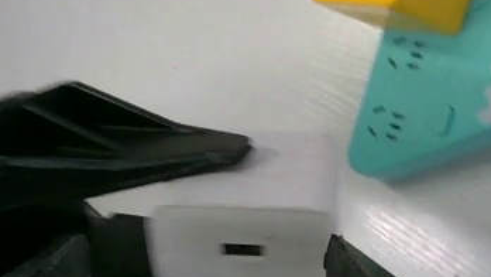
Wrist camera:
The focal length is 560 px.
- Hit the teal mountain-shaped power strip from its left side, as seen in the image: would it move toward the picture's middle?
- no
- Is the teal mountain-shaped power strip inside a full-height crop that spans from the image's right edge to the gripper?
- yes
